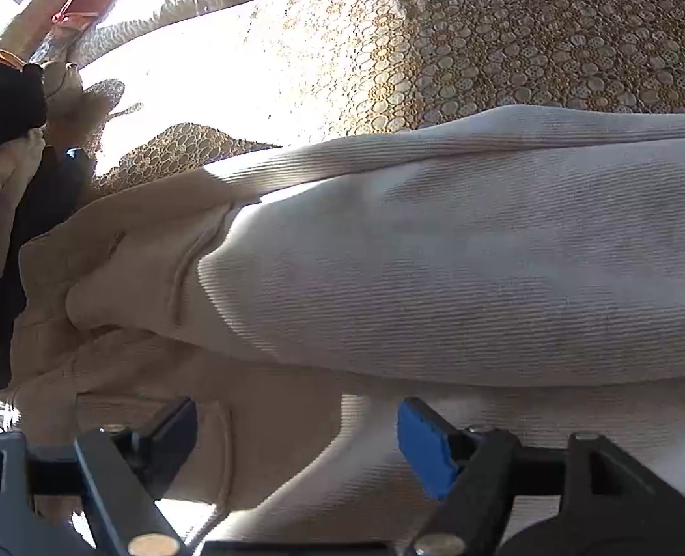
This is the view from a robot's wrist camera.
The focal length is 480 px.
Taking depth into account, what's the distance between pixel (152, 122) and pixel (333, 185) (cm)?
About 28.3 cm, straight-line.
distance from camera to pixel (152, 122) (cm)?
45.0 cm from the camera.
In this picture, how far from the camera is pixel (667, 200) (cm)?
Pixel (667, 200) sits about 18.6 cm away.
